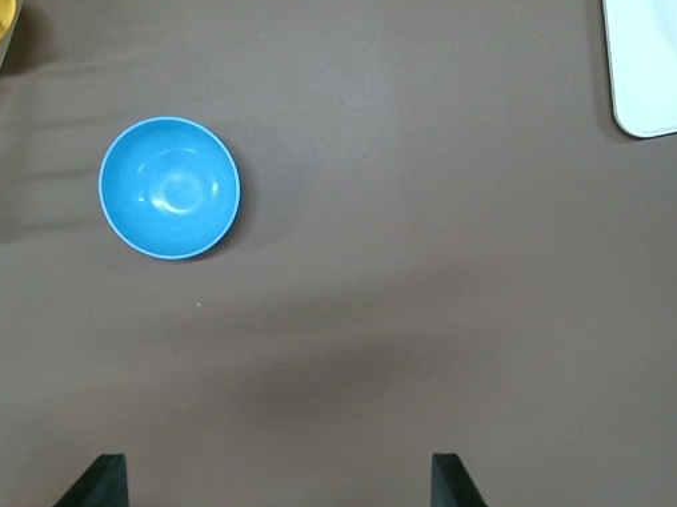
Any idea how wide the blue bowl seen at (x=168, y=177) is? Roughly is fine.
Around 5 inches.
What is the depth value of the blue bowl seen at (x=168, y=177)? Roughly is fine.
Around 21 inches.
